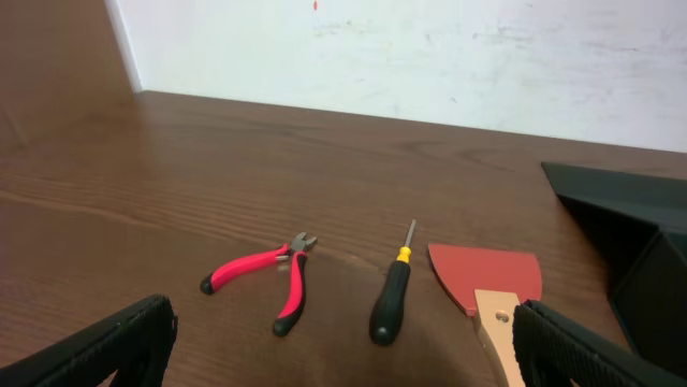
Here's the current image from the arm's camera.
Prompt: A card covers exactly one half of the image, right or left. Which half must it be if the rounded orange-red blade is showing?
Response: left

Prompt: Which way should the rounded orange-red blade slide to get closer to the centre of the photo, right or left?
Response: left

